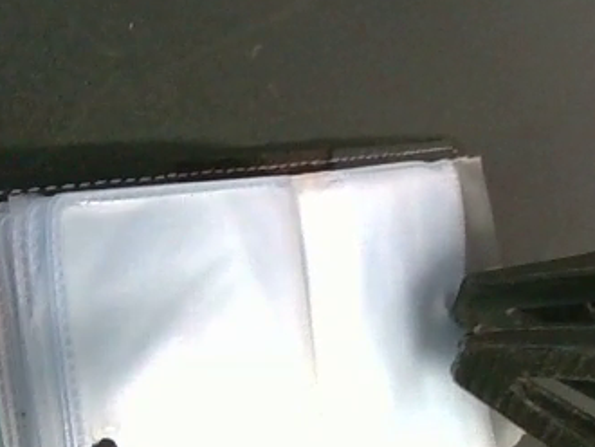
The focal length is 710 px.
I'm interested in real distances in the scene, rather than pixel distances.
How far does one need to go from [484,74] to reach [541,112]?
37 millimetres

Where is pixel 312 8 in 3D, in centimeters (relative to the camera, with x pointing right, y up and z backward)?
(0.4, 5.2, -17.4)

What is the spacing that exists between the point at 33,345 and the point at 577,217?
21.0 cm

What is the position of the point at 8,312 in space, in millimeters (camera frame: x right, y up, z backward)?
(-44, -14, -112)

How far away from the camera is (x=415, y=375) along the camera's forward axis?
183mm

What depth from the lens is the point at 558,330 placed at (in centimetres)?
16.3

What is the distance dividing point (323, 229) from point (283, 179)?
0.054 ft

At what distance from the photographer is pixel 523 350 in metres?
0.16

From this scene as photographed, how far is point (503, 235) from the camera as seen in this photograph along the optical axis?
227mm

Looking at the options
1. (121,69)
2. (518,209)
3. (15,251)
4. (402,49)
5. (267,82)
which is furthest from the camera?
(518,209)

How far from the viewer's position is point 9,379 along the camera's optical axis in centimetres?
11.2

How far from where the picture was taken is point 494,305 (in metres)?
0.19

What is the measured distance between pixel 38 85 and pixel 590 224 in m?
0.21

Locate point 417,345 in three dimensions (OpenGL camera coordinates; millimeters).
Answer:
(32, -32, -184)

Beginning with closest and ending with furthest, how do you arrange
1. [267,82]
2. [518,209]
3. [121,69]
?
[121,69]
[267,82]
[518,209]

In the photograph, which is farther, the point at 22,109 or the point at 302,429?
the point at 302,429

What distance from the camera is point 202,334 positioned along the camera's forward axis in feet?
0.43

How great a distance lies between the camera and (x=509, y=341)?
165 mm

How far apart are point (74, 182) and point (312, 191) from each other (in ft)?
0.17

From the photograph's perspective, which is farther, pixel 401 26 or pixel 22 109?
pixel 401 26

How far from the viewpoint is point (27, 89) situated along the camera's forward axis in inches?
5.04

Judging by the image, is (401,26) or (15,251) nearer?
(15,251)

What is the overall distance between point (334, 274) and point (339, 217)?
0.045ft
